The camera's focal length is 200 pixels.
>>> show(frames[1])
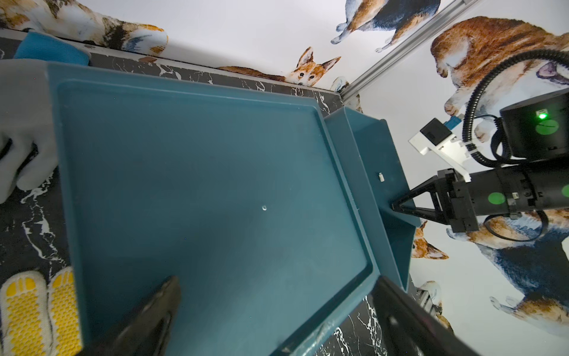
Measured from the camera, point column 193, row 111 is 13.6cm away.
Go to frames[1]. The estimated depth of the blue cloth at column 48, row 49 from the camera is 26.2cm.
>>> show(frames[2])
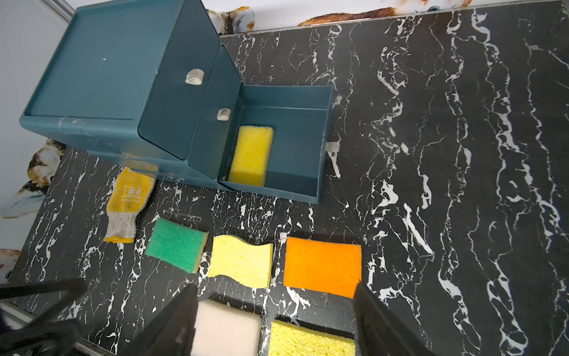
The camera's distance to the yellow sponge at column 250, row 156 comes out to 38.5cm.
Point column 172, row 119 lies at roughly 23.0cm from the camera.
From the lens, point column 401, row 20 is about 40.6cm away.
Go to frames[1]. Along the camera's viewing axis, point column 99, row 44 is 33.1cm out.
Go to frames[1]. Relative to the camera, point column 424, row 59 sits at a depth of 61.1cm.
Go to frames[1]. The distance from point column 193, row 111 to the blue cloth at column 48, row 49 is 29.9cm.
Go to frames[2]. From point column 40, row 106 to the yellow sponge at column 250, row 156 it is 28.5cm.
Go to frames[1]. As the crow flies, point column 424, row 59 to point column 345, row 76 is 23.4cm.
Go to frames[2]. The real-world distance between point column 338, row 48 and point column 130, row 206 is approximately 55.6cm.
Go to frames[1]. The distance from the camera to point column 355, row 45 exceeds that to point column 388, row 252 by 37.0cm.
